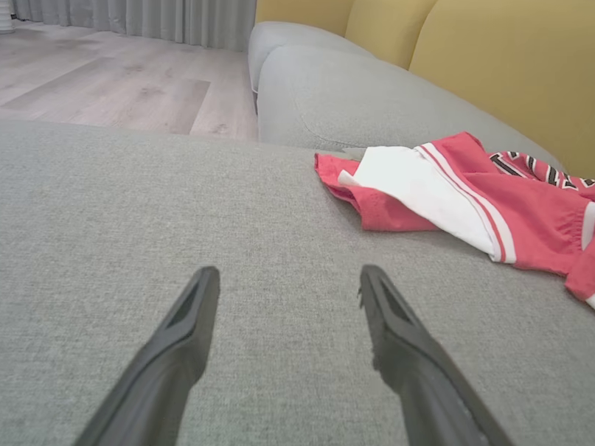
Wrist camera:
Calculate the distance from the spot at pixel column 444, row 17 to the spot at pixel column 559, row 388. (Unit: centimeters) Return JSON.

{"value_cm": 149.3}

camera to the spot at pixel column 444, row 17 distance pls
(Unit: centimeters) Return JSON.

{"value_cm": 135.1}

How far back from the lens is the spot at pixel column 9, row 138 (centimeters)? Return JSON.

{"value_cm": 31.7}

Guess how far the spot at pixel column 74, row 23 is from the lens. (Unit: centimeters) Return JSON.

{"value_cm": 315.9}

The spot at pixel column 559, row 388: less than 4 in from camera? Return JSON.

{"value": false}

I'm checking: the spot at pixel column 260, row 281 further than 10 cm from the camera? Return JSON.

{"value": true}

